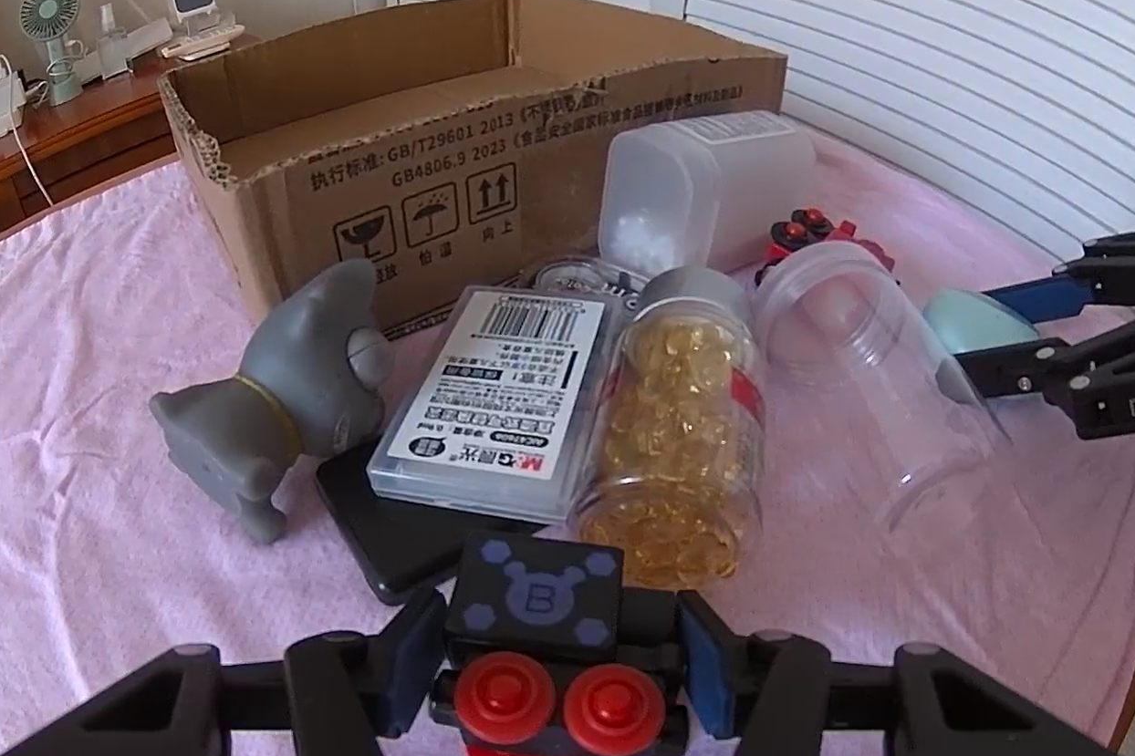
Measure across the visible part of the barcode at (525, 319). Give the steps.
True size ≈ 2.8 cm
Endpoints: (487, 316), (572, 323)
Size in the image = √((572 - 487)² + (323 - 316)²) = 85 px
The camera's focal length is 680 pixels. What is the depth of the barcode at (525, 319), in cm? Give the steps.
Distance = focal length · true size / size in the image = 680 · 2.8 / 85 = 22.4 cm
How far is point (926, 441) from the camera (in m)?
0.16
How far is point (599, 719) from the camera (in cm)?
10.9
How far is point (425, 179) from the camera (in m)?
0.20
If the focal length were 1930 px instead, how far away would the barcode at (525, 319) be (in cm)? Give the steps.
Distance = focal length · true size / size in the image = 1930 · 2.8 / 85 = 63.6 cm
